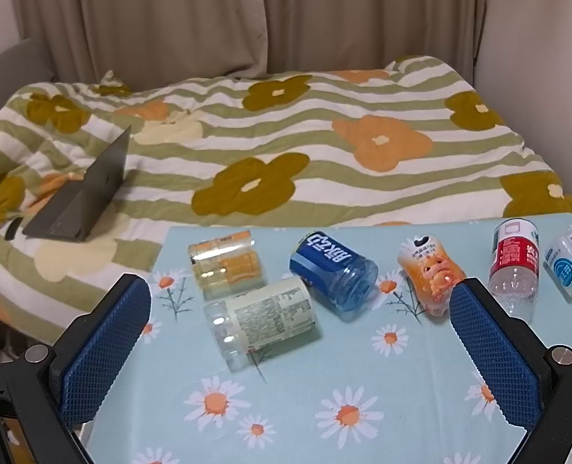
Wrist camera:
Operator: The spot at pixel (x=531, y=22) to the spot at pixel (x=560, y=250), how far? [inches] Leave out the unit.
Robot: 39.7
Operator: If you measured straight from the spot at pixel (x=472, y=291) to the spot at pixel (x=312, y=118) with a ruler, what would you get? [inches] Leave out the unit.
Robot: 38.9
Operator: Camera distance of the spot at pixel (x=234, y=45)? [inches] Leave out the unit.
Robot: 52.9
Operator: Camera distance of the spot at pixel (x=560, y=250)? [inches] Leave out the unit.
Robot: 14.2
Operator: which one is more distant the spot at pixel (x=531, y=22) or the spot at pixel (x=472, y=291)
Robot: spot at pixel (x=531, y=22)
Operator: Give me the range from the camera to the spot at pixel (x=109, y=9). [inches] Leave out the unit.
Robot: 49.2
Operator: Estimate the distance between the camera and the spot at pixel (x=312, y=118). [inches] Leave out the unit.
Robot: 40.3
